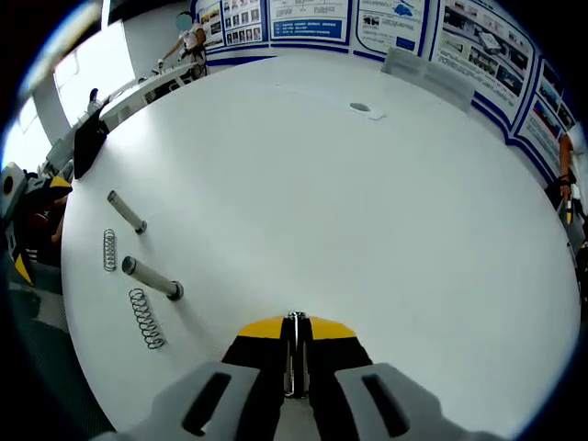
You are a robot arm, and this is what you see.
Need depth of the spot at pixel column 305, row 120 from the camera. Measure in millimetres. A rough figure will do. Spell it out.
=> two hundred sixty-two millimetres
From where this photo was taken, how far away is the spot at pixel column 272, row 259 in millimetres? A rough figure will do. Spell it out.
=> one hundred forty-five millimetres
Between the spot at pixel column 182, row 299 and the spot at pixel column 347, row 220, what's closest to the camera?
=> the spot at pixel column 182, row 299
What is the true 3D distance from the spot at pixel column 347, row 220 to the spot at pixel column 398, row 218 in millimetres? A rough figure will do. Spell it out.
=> fifty-two millimetres
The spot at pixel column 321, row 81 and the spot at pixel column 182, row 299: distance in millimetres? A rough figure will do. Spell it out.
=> five hundred forty millimetres
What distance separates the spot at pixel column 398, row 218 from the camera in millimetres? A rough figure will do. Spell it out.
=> one hundred sixty-six millimetres
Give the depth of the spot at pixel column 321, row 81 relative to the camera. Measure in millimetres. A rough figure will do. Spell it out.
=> four hundred one millimetres
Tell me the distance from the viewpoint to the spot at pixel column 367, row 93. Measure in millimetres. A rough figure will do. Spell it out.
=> three hundred sixty-three millimetres
